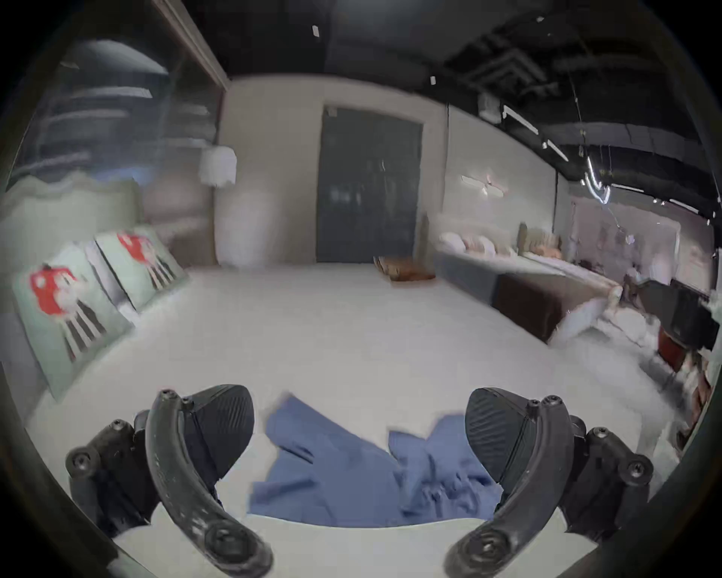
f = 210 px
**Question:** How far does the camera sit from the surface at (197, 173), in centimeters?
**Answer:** 168.1 cm

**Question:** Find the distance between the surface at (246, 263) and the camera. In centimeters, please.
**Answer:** 258.7 cm

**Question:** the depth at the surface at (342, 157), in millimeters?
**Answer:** 2453 mm

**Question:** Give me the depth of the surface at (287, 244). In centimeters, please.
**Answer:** 266.6 cm

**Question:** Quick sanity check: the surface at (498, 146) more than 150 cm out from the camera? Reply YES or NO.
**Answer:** YES

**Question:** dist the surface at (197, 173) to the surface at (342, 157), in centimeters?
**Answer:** 179.4 cm

